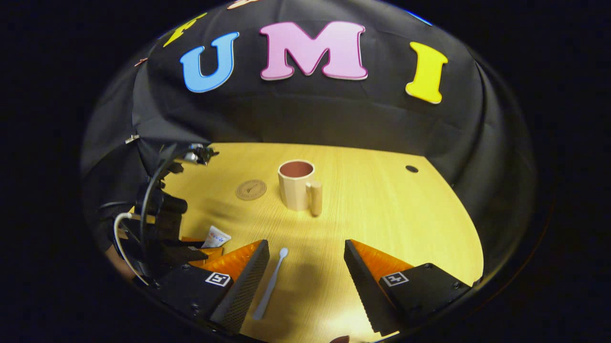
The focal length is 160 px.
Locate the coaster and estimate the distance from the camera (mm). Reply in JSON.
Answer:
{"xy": [251, 189], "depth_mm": 407}

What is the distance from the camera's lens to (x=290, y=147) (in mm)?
635

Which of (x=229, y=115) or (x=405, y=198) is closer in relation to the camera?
(x=405, y=198)

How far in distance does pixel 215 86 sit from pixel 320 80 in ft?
1.368

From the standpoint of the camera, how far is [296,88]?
444 millimetres

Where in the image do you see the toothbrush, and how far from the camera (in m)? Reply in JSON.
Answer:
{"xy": [271, 285], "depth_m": 0.180}

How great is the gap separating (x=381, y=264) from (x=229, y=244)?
0.281 metres

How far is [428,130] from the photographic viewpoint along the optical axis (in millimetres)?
450

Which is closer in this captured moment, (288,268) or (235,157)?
(288,268)

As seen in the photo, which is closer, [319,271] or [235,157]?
[319,271]

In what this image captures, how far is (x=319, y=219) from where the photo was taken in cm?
30.8

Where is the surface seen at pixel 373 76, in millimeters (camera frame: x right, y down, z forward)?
(218, -368, 365)

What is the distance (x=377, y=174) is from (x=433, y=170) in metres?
0.276

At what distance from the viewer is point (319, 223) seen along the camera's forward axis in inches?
11.85

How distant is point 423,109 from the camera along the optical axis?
1.299 ft

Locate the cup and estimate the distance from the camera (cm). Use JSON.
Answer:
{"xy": [297, 185], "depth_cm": 29.2}

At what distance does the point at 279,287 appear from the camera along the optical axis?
0.180m

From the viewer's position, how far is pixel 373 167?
473mm

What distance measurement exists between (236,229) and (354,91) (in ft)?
1.861

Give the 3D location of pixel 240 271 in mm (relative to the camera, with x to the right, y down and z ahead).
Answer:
(-47, 77, 81)
